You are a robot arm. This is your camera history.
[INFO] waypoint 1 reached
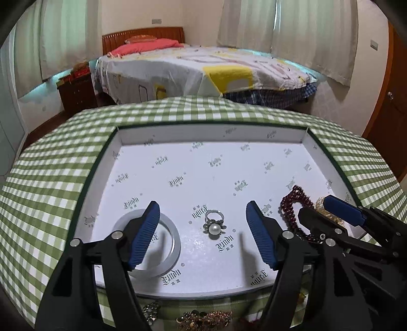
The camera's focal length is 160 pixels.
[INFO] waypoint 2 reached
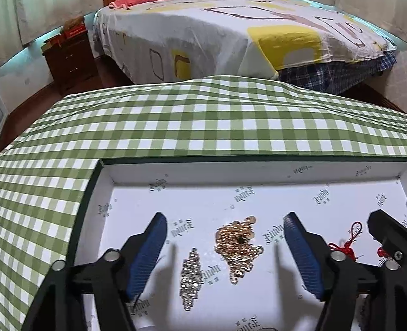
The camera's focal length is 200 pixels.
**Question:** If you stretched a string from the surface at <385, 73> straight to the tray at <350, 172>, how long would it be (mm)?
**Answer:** 1543

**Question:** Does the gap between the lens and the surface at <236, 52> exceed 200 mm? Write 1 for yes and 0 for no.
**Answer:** 1

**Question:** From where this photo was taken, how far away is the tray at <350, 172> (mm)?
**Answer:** 151

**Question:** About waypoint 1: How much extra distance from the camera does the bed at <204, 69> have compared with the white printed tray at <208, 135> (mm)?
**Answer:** 146

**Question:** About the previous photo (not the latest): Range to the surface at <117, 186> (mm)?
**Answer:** 169

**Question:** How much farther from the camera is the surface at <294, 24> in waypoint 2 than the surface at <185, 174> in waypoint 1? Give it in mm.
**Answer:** 153

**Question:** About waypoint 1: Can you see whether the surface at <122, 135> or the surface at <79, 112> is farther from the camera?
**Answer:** surface at <79, 112>

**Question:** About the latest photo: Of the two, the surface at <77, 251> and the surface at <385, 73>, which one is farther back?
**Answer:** surface at <385, 73>

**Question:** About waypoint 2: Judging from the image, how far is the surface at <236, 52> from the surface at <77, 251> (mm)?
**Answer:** 345

